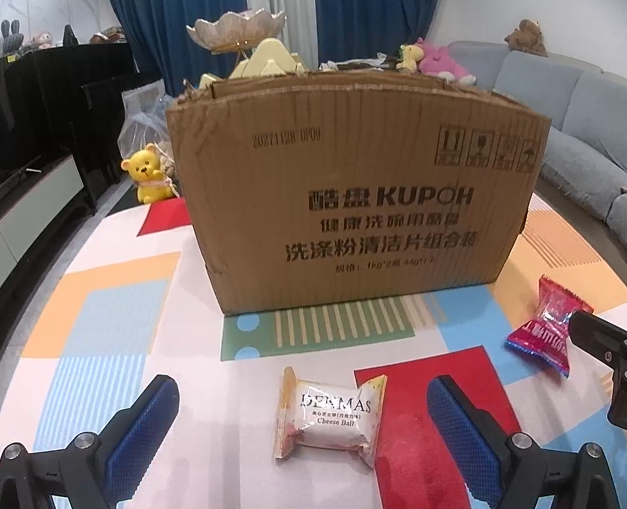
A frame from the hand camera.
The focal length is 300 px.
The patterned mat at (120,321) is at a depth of 215 millimeters.
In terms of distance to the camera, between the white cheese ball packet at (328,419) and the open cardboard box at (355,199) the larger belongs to the open cardboard box.
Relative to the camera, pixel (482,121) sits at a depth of 138 millimeters.
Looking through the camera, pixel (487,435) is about 63 millimeters away.
